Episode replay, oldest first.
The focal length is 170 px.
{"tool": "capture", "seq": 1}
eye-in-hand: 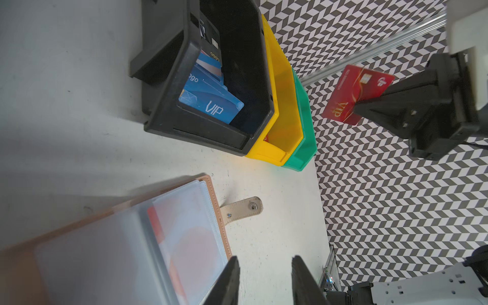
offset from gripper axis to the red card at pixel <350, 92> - 0.120 meters right, then 0.065 meters up.
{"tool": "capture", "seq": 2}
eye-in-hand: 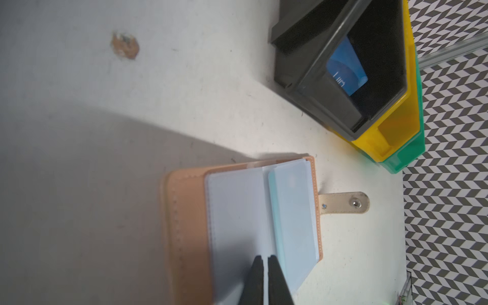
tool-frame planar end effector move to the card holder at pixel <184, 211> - 0.034 meters left, then 0.034 meters up.
